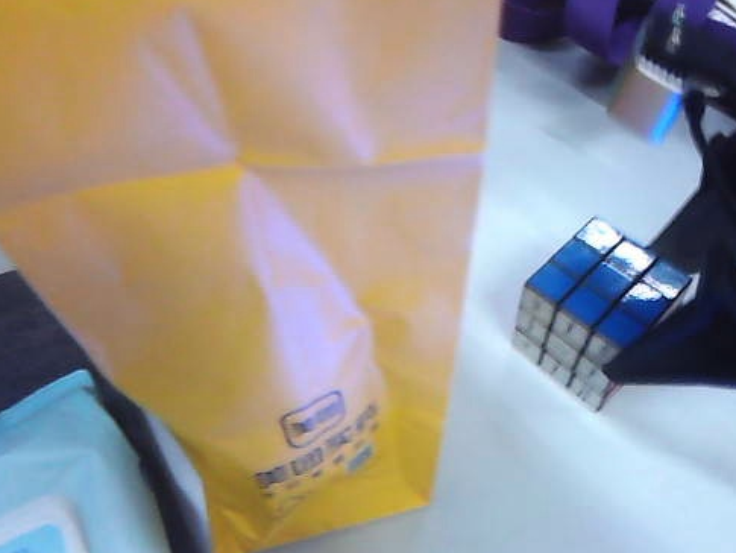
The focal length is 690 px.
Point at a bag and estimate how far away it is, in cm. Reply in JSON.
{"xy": [226, 152], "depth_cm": 12.3}
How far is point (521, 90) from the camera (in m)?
0.472
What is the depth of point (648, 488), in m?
0.322
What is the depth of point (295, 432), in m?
0.202
